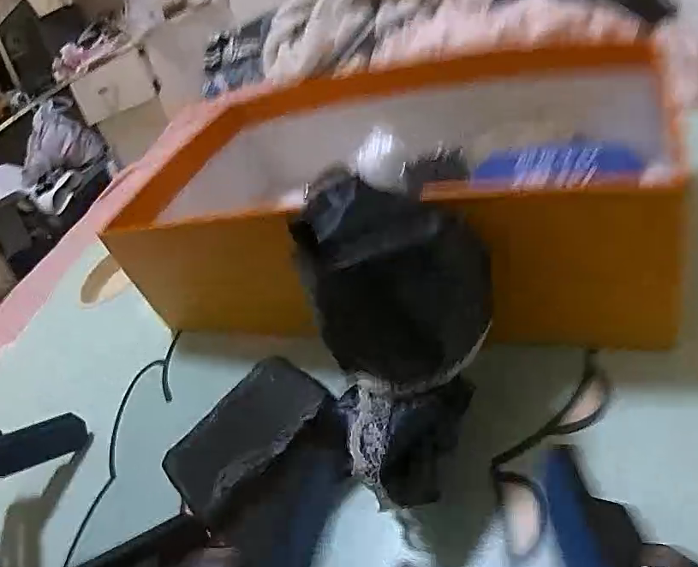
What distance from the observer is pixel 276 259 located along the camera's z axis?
18.6cm

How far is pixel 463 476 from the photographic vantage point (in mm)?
144

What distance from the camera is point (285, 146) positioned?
32.2 centimetres

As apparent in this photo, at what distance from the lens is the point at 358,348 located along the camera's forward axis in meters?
0.120

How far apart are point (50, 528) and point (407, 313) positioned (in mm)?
179

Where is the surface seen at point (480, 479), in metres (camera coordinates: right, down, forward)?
(0.037, 0.057, 0.141)

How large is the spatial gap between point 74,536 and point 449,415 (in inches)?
6.15

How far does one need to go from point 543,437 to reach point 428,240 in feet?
0.242

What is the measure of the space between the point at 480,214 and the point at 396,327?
1.81 inches

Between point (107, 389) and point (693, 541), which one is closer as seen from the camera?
point (693, 541)

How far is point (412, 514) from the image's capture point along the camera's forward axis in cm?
14.0

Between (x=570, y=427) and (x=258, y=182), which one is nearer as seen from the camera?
(x=570, y=427)

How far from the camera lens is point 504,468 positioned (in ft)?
0.463

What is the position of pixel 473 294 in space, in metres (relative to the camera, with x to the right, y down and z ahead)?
(0.030, 0.002, 0.123)

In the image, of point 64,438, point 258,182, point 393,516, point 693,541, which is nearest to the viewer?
point 693,541

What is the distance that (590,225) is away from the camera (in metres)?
0.131

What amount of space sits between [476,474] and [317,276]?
2.99 inches

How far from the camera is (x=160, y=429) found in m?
0.200

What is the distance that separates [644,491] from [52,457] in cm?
22.0

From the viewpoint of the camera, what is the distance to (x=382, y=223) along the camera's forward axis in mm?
119

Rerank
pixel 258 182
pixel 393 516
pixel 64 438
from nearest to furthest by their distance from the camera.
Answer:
1. pixel 393 516
2. pixel 64 438
3. pixel 258 182

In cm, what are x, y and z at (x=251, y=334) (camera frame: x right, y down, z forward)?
(-4.3, 2.2, 22.8)

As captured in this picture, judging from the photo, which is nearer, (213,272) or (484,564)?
(484,564)
